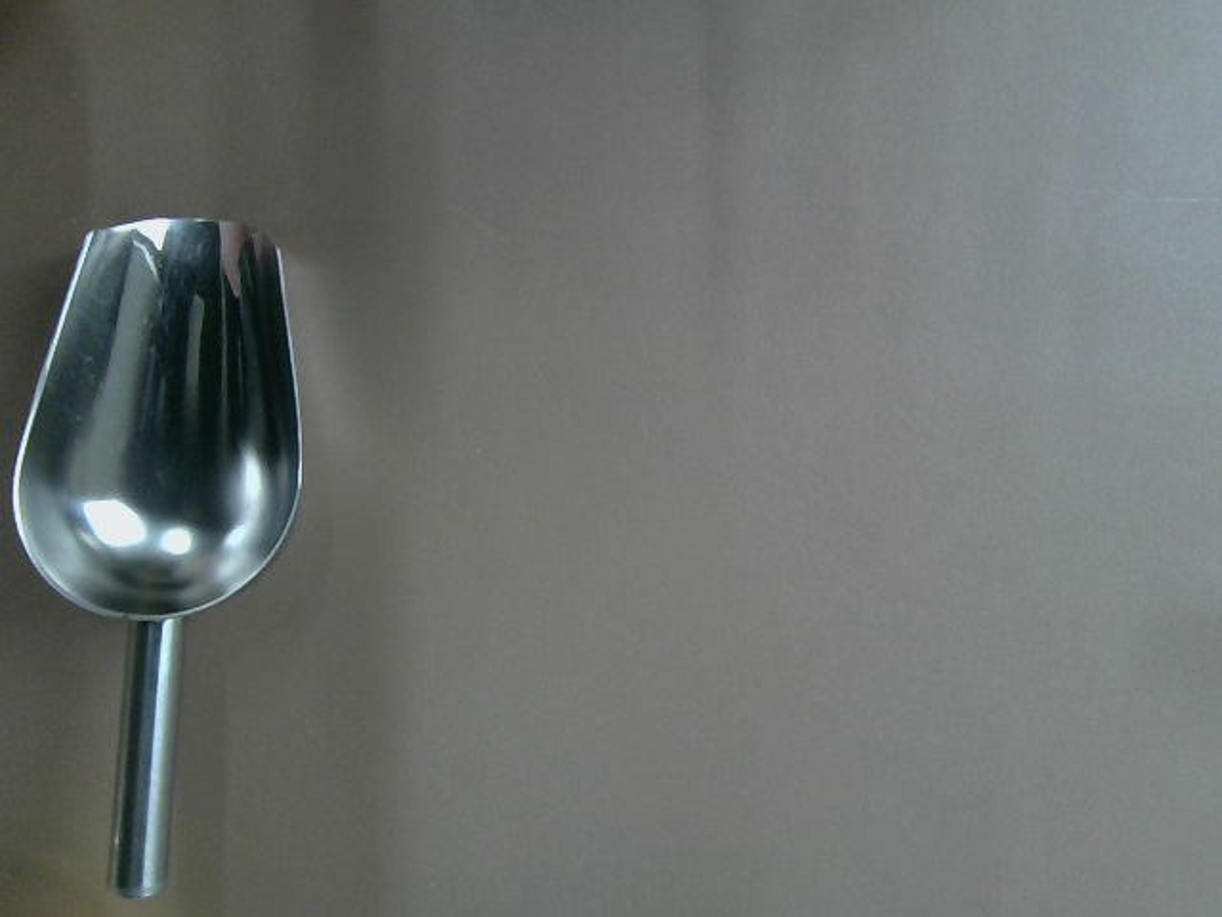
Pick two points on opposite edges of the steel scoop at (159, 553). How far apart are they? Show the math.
Real span: about 8.2 cm
Opposite edges: (16, 516), (252, 578)
Apparent span = sqrt((252 - 16)^2 + (578 - 516)^2) = 244 px
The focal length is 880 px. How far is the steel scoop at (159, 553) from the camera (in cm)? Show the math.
Depth = focal length * real span / apparent span = 880 * 8.2 / 244 = 29.6 cm
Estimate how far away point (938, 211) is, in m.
0.35
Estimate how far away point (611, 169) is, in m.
0.34
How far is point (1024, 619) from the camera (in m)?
0.37
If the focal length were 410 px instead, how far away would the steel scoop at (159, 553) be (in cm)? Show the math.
Depth = focal length * real span / apparent span = 410 * 8.2 / 244 = 13.8 cm
